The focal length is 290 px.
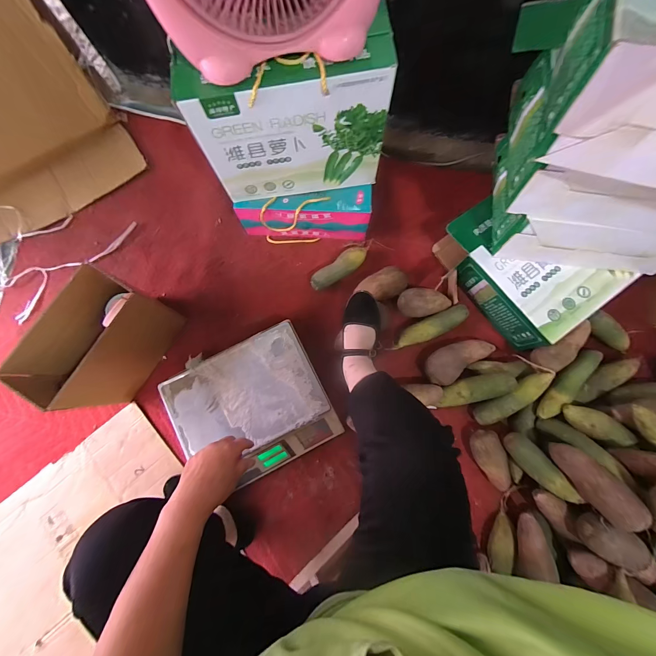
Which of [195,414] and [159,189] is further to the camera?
[159,189]

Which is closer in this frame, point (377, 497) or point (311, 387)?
point (377, 497)

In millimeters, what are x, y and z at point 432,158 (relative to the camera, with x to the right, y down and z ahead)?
(307, -500, 869)

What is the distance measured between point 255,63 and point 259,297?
1.663ft

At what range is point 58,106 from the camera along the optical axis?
782mm

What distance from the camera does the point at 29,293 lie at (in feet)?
2.748

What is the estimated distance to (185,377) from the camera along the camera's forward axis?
684mm

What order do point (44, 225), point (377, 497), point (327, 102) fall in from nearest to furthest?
point (377, 497) < point (327, 102) < point (44, 225)

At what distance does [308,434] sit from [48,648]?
2.614 feet

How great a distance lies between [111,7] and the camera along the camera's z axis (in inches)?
27.76

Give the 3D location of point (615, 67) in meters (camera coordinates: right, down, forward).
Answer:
(0.308, -0.278, 0.316)

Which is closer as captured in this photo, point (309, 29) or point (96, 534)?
point (96, 534)

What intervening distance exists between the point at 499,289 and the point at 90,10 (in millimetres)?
1191

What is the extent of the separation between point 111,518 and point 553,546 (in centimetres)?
86.9

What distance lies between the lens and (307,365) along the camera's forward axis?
2.263 feet

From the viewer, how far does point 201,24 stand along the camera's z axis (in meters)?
0.405

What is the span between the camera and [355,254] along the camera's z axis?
0.785m

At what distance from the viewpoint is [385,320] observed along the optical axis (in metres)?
0.775

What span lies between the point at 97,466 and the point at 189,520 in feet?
1.997

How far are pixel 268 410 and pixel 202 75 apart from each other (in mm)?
624

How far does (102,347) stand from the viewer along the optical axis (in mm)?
588

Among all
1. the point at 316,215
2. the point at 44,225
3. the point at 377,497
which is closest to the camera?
the point at 377,497

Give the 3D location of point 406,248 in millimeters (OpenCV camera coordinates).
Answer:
(219, -220, 821)
